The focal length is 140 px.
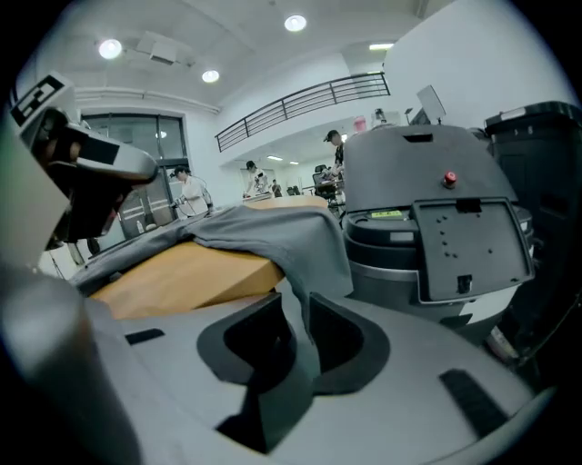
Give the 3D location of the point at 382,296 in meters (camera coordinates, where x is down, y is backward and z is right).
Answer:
(0.136, -0.221, 0.174)

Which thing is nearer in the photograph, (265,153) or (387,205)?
(387,205)

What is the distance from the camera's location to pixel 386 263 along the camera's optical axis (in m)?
0.21

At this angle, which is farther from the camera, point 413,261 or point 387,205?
point 387,205

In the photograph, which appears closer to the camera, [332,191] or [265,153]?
[332,191]

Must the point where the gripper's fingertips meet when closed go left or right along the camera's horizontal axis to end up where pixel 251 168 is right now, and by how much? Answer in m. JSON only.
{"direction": "left", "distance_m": 0.951}

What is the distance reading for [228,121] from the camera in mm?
4241

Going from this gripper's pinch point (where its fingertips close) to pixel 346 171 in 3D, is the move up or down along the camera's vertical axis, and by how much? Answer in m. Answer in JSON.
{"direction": "up", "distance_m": 0.211}

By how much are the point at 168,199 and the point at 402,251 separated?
17.252 ft

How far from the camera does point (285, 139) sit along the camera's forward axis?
12.949 feet

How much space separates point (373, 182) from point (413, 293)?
26.1 centimetres

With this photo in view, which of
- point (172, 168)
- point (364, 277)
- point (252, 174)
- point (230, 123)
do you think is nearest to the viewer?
point (364, 277)

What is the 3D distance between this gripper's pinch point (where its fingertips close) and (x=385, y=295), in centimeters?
22.9

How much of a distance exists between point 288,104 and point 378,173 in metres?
4.74

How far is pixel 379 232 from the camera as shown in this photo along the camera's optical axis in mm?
214

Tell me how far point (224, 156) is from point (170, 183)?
2.26 metres

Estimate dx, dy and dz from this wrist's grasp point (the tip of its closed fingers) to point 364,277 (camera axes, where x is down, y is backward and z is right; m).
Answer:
(0.043, -0.127, 0.142)

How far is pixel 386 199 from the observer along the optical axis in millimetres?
268

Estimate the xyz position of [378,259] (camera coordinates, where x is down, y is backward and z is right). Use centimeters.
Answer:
(5.8, -21.5, 15.1)

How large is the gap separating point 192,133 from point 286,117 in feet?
11.23

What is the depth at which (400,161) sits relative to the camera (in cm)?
28.8

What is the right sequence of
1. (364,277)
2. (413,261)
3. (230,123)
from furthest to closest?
1. (230,123)
2. (364,277)
3. (413,261)

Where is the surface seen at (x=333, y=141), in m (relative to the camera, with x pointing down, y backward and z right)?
(-1.299, -1.837, 0.610)

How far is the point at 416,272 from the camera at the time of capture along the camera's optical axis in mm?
173

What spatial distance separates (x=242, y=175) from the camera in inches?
237.59

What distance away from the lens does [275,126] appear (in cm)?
365.8

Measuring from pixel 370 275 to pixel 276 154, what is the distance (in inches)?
256.36
